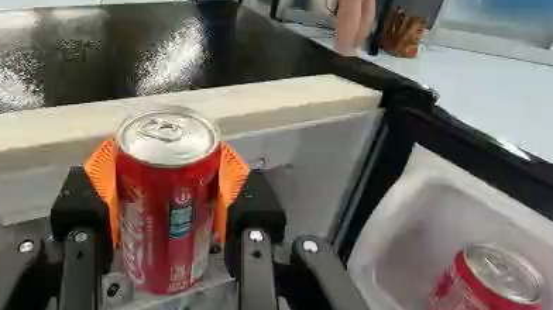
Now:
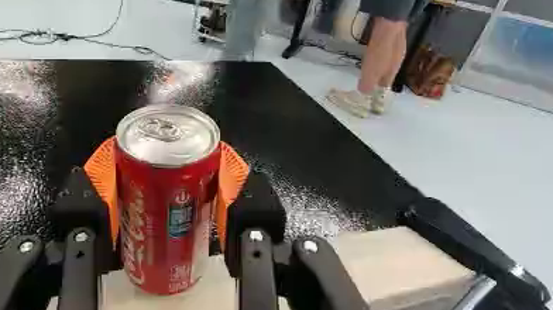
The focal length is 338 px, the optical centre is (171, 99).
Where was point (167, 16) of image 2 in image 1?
hidden
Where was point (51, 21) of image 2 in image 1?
hidden
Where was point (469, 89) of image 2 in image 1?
[441, 46]
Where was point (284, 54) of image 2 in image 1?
hidden
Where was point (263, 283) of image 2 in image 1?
on the gripper
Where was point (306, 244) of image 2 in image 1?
on the gripper
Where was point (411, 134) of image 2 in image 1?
hidden
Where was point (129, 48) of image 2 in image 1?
hidden
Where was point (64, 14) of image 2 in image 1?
hidden
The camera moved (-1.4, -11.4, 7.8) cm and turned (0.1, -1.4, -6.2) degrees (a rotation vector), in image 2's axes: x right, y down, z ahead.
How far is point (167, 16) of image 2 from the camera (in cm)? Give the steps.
Same point in image 1: hidden, so can't triangulate
Depth by eye ≈ 365.6 cm
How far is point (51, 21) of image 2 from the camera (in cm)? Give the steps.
Same point in image 1: hidden, so can't triangulate
Depth by eye ≈ 299.2 cm
